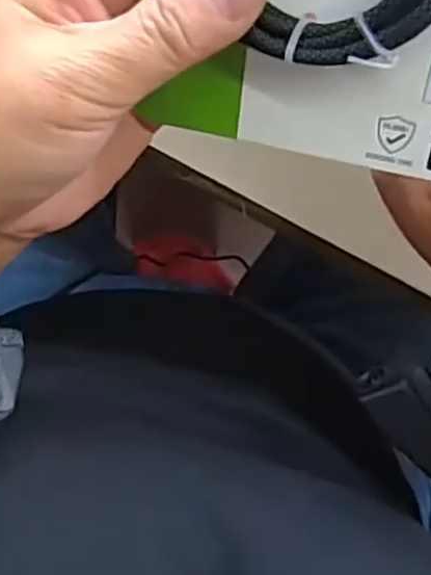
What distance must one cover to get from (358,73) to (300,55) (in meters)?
0.021

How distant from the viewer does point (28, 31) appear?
0.188m

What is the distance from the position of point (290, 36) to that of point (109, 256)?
0.367 meters

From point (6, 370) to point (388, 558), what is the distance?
4.87 inches

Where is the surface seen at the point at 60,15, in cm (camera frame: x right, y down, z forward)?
(-4.1, -7.2, 19.0)

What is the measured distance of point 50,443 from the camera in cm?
23.6

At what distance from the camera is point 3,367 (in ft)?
0.723

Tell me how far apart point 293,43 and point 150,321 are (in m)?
0.240

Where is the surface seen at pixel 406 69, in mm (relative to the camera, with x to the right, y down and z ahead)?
(51, -59, 198)

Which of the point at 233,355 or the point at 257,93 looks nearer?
the point at 257,93

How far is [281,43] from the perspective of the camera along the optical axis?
191mm

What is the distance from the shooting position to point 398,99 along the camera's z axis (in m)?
0.203

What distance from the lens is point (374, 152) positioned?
21.3cm

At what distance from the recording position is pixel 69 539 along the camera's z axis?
0.203m

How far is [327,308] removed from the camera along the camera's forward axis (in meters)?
0.527

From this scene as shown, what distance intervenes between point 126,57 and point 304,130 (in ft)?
0.198

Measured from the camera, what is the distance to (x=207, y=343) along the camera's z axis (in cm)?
40.6

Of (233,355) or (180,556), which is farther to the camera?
(233,355)

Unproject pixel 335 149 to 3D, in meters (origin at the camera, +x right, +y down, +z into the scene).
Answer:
(0.035, -0.040, 0.216)
